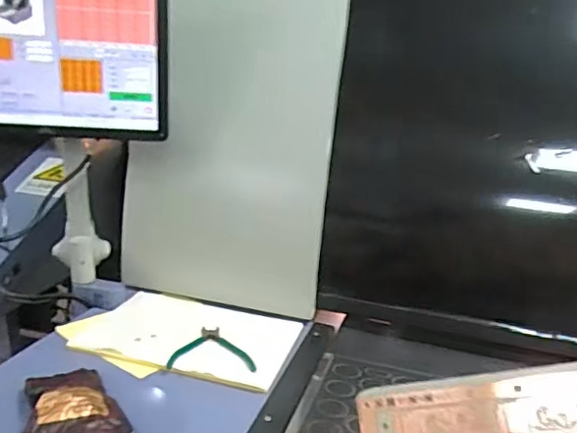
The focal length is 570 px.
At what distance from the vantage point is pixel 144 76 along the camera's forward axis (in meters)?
0.894

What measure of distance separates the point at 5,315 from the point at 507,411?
5.779 ft

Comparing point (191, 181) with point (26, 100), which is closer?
point (26, 100)

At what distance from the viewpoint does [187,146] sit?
3.257ft

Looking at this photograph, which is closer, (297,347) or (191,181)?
(297,347)

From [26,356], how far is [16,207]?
1.041 metres

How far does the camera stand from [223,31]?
36.53 inches

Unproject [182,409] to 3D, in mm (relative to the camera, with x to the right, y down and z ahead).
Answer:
(-134, 242, 685)

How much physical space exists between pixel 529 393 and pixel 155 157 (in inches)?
34.96

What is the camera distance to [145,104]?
908 millimetres

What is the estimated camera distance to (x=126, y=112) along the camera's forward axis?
90.1cm

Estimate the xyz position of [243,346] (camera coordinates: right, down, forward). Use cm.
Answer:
(-7.1, 20.3, 86.9)

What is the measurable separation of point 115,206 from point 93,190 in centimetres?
5.2

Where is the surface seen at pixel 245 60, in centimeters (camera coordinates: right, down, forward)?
(-7.1, -24.5, 95.4)

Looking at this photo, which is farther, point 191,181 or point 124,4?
point 191,181

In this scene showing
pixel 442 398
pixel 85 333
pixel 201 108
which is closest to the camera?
pixel 442 398

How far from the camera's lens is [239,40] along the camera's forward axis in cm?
93.9

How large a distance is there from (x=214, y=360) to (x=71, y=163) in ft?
1.431

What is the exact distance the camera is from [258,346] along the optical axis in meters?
0.874

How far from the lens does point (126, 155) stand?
3.374ft

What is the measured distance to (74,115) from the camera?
897 millimetres

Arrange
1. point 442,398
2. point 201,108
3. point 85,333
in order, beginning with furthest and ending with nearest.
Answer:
1. point 201,108
2. point 85,333
3. point 442,398

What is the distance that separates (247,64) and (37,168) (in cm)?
109.8
